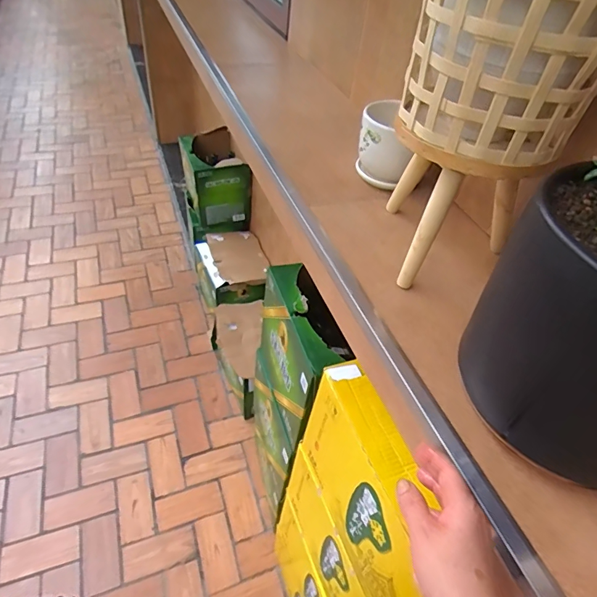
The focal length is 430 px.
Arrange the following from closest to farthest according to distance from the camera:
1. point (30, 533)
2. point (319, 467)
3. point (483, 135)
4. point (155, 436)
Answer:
point (483, 135), point (319, 467), point (30, 533), point (155, 436)

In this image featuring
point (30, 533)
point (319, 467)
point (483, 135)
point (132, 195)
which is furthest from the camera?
point (132, 195)

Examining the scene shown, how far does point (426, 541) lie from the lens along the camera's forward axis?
292 millimetres

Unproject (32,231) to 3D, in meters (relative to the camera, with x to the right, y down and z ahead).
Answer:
(-1.068, -0.268, 1.720)

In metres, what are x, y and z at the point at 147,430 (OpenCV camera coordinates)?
(-0.496, 0.431, 1.403)

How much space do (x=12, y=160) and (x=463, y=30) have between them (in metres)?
1.934

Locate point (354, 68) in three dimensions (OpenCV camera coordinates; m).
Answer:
(0.109, -0.443, 0.826)

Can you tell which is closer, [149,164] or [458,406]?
[458,406]

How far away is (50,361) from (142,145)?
1290mm

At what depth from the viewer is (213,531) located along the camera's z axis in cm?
123.6

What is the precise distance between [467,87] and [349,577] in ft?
2.307

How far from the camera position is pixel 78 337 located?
157.2 centimetres

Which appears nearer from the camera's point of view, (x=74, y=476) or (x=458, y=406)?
(x=458, y=406)

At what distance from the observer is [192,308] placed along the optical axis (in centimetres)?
178.5

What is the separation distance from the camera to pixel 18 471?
120.5 centimetres

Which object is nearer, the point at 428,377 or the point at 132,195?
the point at 428,377

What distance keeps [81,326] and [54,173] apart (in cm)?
75.6

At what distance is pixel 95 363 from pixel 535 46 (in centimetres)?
155.1

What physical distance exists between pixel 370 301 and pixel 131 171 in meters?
2.013

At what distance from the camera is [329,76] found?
0.898 meters

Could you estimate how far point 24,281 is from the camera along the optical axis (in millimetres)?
1585

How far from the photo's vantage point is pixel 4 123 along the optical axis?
1.663 m

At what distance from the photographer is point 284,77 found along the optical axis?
41.49 inches
